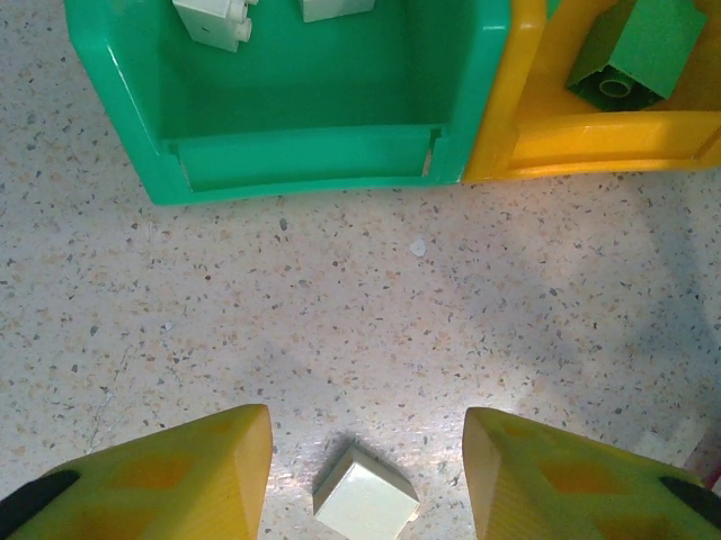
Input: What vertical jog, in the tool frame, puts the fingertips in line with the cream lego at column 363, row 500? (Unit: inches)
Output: down: 4.3 in
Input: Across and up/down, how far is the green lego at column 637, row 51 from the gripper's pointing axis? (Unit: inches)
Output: right: 4.3 in, up: 2.8 in
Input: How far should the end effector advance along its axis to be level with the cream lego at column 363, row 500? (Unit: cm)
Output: 6.1 cm
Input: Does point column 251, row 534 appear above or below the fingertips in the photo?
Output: below
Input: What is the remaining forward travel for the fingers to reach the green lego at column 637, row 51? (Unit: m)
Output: 0.134 m
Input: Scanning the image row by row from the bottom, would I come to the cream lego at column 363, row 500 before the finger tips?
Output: yes
